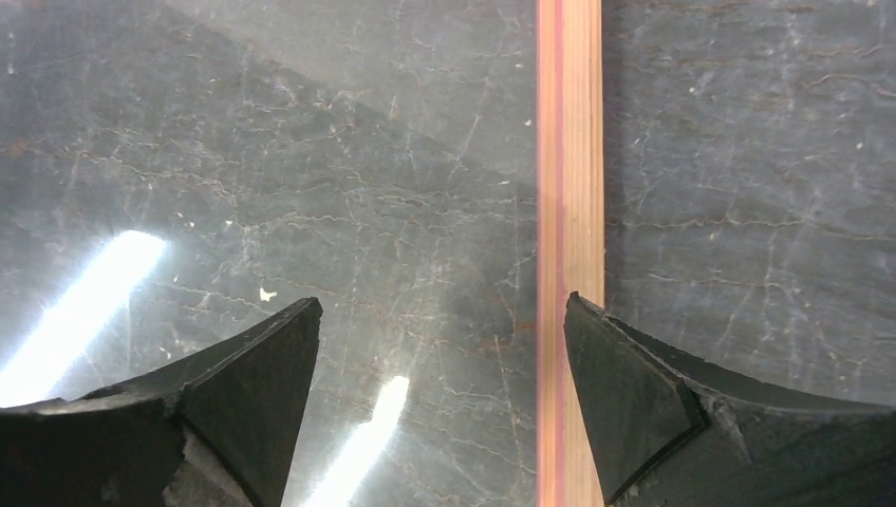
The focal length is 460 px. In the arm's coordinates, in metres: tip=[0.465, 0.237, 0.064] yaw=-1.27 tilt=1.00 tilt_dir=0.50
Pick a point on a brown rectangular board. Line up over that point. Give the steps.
Brown rectangular board: at (571, 94)
Going straight down, the gripper lands at: (477, 302)
Offset right in the image ≈ 0.042 m
Offset up in the image ≈ 0.083 m
Image right, in the arm's axes = (cos(yaw), sin(yaw)) = (cos(-1.27), sin(-1.27)) = (0.296, -0.955)
Image up, in the arm's axes = (-sin(yaw), cos(yaw)) = (0.955, 0.296)
Move = offset right · image right + offset up · image up = 0.042 · (0.296, -0.955) + 0.083 · (0.955, 0.296) = (0.092, -0.016) m
Goal = tip + move = (0.465, 0.237) + (0.092, -0.016) = (0.557, 0.221) m
Distance to move = √(0.092² + (-0.016)²) = 0.093 m
Lined up before moving (within 0.02 m)? 0.093 ≥ 0.02, so no
